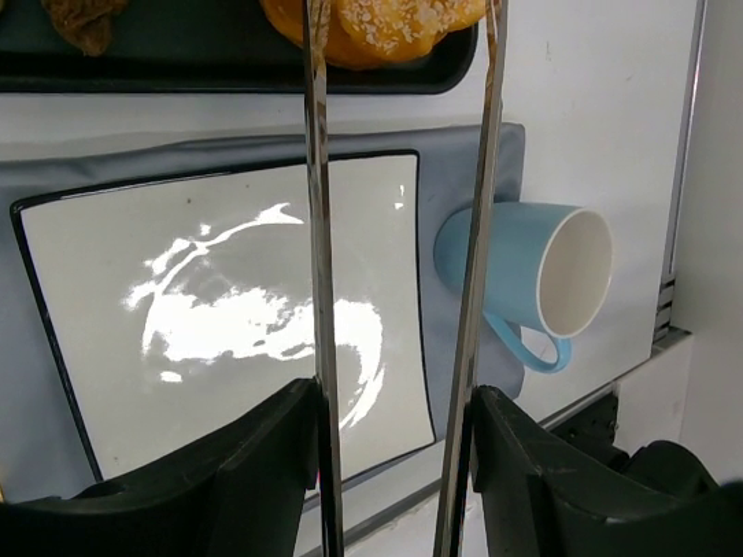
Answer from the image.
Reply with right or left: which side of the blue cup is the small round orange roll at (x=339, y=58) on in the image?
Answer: left
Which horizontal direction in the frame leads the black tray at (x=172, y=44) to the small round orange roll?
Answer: right
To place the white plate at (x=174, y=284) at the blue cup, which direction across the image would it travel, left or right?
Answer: right
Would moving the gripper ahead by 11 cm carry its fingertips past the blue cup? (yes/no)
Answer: no
